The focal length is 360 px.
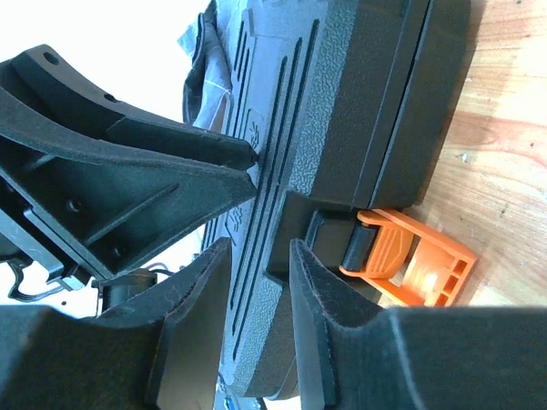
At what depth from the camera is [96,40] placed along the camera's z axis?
626 millimetres

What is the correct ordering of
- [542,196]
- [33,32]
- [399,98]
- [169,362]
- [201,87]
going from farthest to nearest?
[33,32] → [201,87] → [399,98] → [542,196] → [169,362]

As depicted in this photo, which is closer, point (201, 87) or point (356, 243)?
point (356, 243)

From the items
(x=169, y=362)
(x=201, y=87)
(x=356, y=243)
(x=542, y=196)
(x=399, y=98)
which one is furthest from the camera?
(x=201, y=87)

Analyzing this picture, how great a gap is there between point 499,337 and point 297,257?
90 millimetres

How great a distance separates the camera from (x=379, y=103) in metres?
0.137

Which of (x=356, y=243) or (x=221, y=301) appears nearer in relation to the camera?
(x=221, y=301)

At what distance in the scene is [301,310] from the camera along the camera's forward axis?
9.4 cm

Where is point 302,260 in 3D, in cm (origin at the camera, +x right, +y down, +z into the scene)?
(0.9, 1.8, 11.5)

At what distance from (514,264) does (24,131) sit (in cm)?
18.7

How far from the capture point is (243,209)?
205mm

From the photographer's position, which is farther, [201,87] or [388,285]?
[201,87]

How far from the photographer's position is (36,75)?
6.40 inches

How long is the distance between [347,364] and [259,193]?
0.136 metres

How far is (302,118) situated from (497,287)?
98 millimetres

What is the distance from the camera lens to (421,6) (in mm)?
127

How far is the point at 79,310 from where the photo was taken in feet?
1.451

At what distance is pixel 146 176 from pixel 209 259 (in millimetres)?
62

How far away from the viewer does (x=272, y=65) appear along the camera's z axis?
0.173 metres

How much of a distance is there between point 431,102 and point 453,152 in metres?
0.025

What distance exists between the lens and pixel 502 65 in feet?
0.439

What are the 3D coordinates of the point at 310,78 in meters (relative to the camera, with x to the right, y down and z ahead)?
(0.015, -0.049, 0.137)

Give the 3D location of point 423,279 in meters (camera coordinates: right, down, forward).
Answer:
(0.066, 0.033, 0.155)
